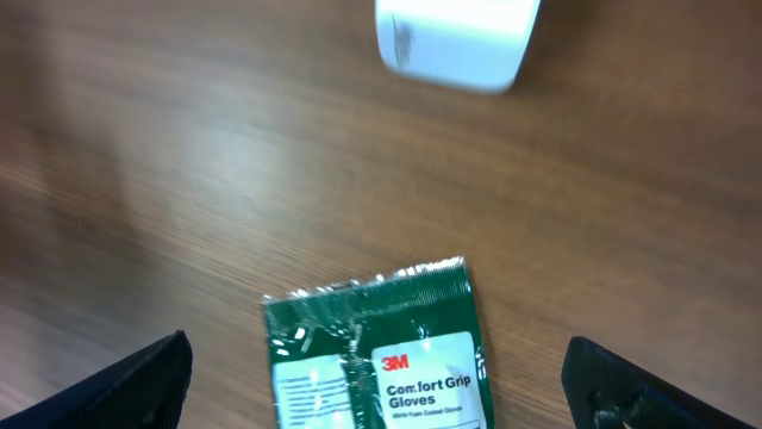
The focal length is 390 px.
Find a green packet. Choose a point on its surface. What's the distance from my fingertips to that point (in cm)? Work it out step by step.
Where the fingertips would meet: pixel (376, 355), depth ≈ 9.5 cm
Green packet: pixel (374, 341), depth ≈ 23.3 cm
Ahead = object depth - fingertip depth = 23.3 - 9.5 = 13.8 cm
Right of the fingertips ≈ -0.1 cm
Down from the fingertips ≈ 4.2 cm
Distance = √(ahead² + right² + down²) = √(13.8² + (-0.1)² + 4.2²) = 14.4 cm
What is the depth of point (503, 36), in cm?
20.8
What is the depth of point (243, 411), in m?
0.255
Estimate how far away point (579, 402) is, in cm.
8.8
